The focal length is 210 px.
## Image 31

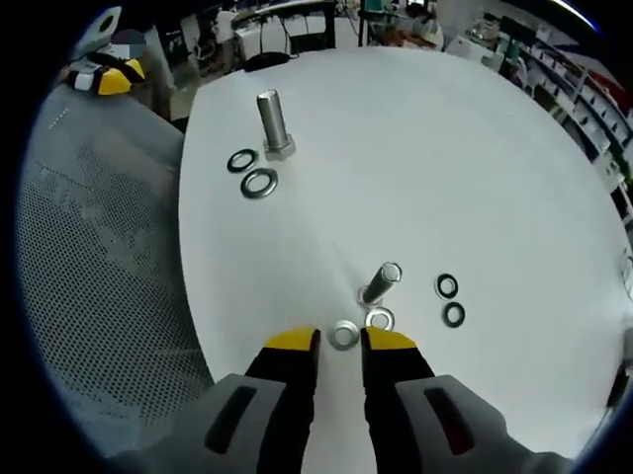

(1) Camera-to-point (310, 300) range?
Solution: Roughly 136 millimeters from the viewpoint.
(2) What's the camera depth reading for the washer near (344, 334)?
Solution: Close to 125 millimeters.
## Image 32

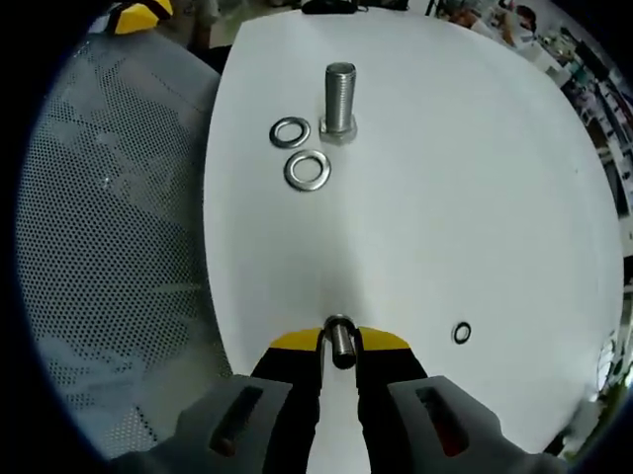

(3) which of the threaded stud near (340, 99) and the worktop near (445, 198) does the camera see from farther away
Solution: Farther: the worktop
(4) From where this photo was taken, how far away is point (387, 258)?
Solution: I'd estimate 146 millimeters.
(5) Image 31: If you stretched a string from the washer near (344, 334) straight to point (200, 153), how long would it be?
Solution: Close to 260 millimeters.
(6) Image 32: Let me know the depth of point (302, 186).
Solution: 154 millimeters.
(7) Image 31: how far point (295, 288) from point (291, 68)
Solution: I get 446 millimeters.
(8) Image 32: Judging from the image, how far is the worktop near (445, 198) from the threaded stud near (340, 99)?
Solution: The distance is about 114 millimeters.
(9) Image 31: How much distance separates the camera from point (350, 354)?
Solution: Point (350, 354) sits about 119 millimeters away.
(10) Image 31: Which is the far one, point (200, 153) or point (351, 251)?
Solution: Probably point (200, 153).
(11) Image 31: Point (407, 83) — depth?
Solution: Approximately 293 millimeters.
